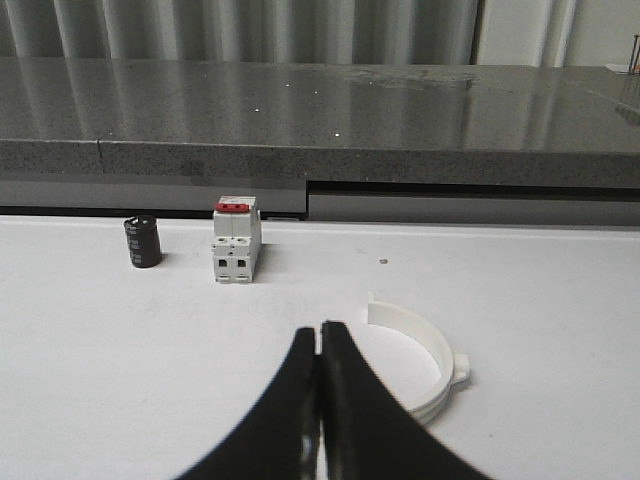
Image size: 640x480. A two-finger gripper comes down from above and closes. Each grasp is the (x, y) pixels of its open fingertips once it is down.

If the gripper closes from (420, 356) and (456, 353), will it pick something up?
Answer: Yes

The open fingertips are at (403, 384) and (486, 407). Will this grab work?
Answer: Yes

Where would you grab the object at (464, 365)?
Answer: [[415, 357], [458, 350]]

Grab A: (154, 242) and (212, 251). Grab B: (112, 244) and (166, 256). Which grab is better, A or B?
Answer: B

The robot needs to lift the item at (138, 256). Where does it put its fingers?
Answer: [[107, 254], [179, 243]]

